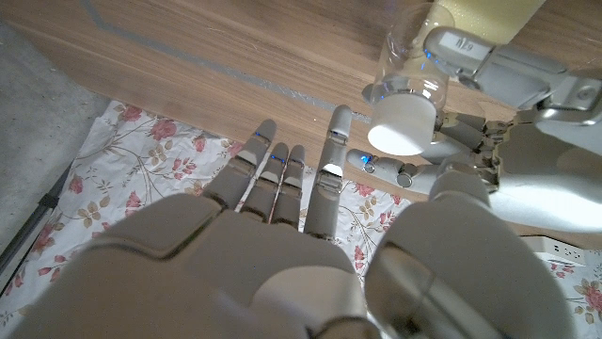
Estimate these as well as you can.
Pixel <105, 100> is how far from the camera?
Pixel <105, 100> lies at roughly 546 millimetres from the camera.
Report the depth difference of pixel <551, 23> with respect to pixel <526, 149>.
The extra depth of pixel <551, 23> over pixel <526, 149> is 40 millimetres.
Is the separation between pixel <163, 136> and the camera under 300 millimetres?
no
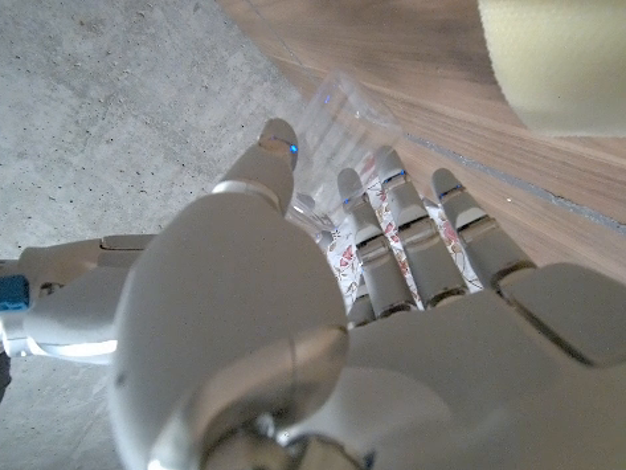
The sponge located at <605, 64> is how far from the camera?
The sponge located at <605, 64> lies at roughly 96 millimetres from the camera.
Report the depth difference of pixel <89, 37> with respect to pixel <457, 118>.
The extra depth of pixel <89, 37> over pixel <457, 118> is 321 millimetres.
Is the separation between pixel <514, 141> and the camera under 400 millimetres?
yes
